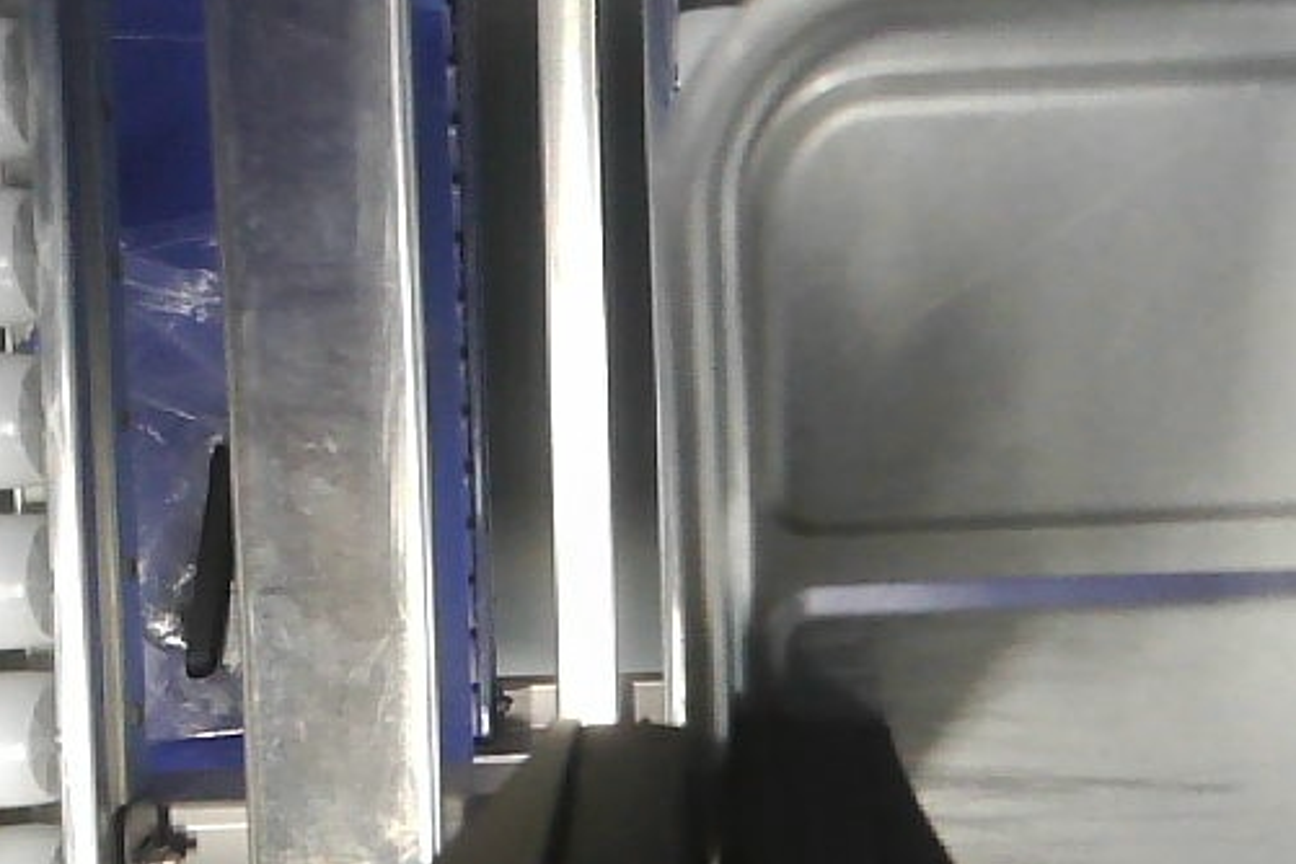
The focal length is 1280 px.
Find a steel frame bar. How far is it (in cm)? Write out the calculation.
Pixel: (322, 472)
Edge pixels: (234, 476), (428, 466)
Apparent size = sqrt((428 - 234)**2 + (476 - 466)**2) = 194 px
Actual size ~ 3.6 cm
Distance from the camera = focal length * actual size / apparent size = 1280 * 3.6 / 194 = 23.8 cm
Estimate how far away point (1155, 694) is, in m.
0.131
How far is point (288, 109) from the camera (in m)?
0.241
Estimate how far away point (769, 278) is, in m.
0.117
